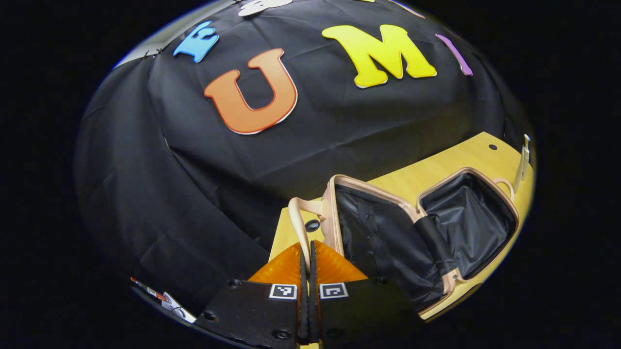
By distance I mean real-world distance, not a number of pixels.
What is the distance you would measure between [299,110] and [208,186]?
0.47m

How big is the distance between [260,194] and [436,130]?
2.381 feet

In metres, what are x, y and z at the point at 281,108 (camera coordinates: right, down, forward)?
(-0.084, -0.228, 0.409)

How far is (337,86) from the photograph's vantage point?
36.6 centimetres

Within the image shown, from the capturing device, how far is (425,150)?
0.44 metres

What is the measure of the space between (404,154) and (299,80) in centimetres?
43.7

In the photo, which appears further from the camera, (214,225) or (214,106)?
(214,225)

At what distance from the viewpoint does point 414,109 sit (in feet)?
1.21

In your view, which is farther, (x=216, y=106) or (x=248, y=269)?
(x=248, y=269)

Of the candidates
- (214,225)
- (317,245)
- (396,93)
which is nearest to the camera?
(317,245)

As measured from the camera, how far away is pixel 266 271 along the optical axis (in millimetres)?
80

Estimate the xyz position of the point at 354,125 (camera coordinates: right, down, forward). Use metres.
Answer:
(0.134, -0.171, 0.423)

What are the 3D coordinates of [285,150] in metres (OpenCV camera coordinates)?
(-0.076, -0.092, 0.473)

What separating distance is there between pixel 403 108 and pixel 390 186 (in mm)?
292

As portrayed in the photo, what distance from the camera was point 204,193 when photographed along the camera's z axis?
509 mm

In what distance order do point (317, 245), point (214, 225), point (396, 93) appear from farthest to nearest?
point (214, 225) → point (396, 93) → point (317, 245)

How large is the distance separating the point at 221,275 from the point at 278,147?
651 millimetres

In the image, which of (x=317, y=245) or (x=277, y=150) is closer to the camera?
(x=317, y=245)

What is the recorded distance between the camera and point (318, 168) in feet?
1.64

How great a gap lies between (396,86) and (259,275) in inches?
21.78

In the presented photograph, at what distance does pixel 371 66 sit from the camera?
315 millimetres

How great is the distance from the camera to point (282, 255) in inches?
4.17

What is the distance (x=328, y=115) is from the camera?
0.41 metres
